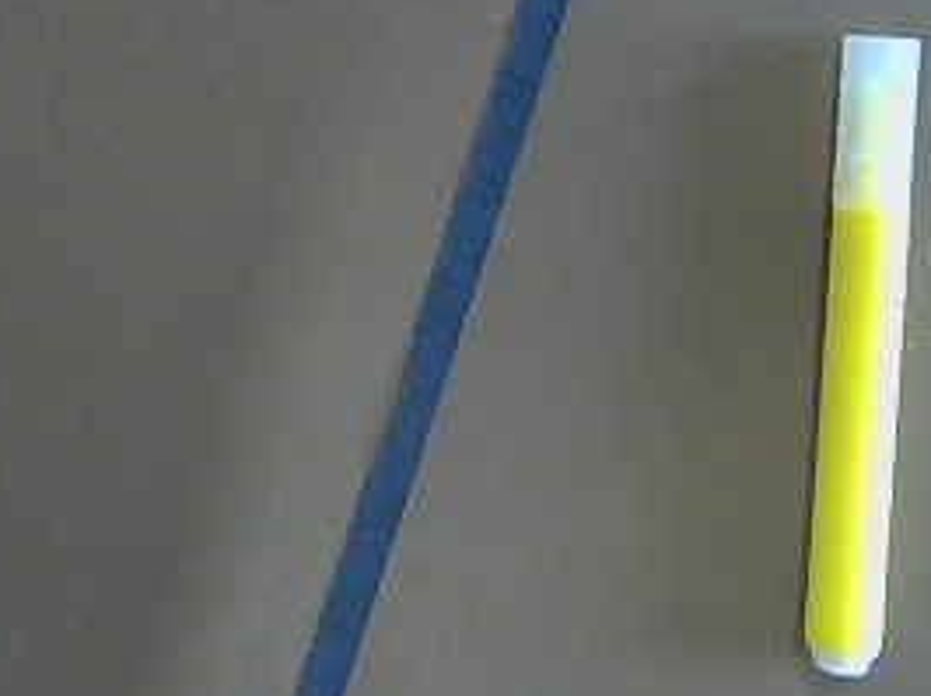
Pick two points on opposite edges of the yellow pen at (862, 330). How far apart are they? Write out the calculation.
Actual size ≈ 13.5 cm
Edge pixels: (840, 677), (881, 35)
Size in pixels = sqrt((881 - 840)^2 + (677 - 35)^2) = 643 px
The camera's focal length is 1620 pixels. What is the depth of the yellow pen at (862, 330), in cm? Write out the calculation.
Depth = focal length * actual size / size in pixels = 1620 * 13.5 / 643 = 34.0 cm
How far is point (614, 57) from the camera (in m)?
0.341
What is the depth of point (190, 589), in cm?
34.8
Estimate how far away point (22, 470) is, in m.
0.348
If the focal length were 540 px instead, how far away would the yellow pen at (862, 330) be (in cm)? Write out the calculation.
Depth = focal length * actual size / size in pixels = 540 * 13.5 / 643 = 11.3 cm
